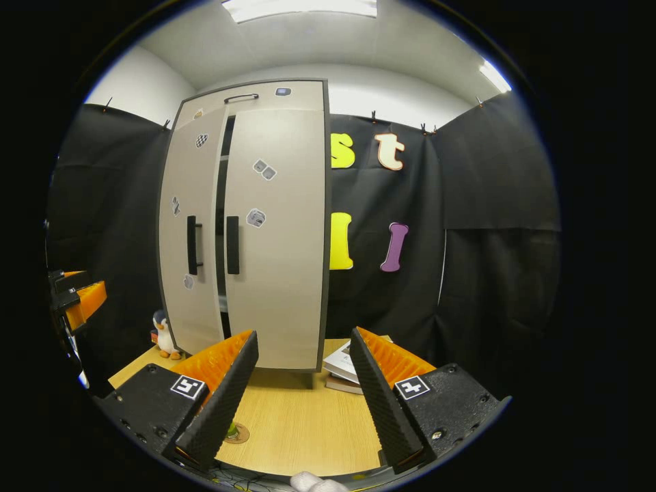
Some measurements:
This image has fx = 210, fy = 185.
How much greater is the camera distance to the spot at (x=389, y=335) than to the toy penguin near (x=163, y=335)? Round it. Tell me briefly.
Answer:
Estimated 48 cm.
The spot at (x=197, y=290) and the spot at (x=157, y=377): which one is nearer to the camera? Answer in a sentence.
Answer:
The spot at (x=157, y=377) sits closer.
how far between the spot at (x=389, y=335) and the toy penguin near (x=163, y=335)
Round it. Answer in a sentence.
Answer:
I get 122 cm.
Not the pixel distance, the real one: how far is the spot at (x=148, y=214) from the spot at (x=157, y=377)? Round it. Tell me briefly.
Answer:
approx 138 cm
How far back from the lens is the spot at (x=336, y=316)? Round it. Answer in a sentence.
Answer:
It's 106 cm away.
